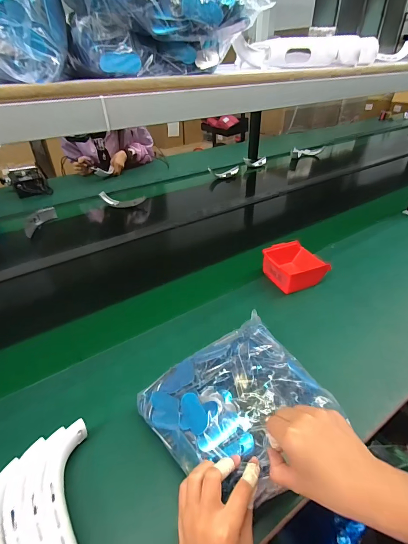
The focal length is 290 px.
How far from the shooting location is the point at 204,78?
0.443 metres

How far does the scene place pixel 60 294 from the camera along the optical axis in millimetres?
1963

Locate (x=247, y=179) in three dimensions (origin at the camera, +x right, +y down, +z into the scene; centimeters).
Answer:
(24.5, -52.5, 166.6)

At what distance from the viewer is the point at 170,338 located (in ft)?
1.936

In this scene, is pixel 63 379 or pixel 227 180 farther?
pixel 227 180

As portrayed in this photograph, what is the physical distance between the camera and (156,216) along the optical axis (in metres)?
1.740

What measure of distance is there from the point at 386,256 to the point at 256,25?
3.830ft

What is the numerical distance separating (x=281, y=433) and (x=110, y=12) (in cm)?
53.8

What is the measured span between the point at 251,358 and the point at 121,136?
139.1 centimetres

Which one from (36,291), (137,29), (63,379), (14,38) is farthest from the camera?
(36,291)

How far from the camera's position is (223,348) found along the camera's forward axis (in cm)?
47.0

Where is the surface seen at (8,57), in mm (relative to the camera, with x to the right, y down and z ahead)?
(-211, -232, 318)

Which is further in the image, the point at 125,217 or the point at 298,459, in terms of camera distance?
the point at 125,217

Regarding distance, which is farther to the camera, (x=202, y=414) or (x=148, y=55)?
(x=148, y=55)

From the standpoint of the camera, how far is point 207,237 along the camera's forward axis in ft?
6.744

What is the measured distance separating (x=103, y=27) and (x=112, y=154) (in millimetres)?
1161

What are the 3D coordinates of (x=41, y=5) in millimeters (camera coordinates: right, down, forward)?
(-189, -309, 342)

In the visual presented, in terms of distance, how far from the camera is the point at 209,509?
0.286 m

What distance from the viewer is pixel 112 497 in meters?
0.409

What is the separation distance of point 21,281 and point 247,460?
1771mm

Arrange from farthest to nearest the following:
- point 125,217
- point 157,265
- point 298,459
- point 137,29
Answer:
point 157,265 → point 125,217 → point 137,29 → point 298,459

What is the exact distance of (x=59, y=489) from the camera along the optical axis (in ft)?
1.197

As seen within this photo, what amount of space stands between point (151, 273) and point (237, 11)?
2068mm
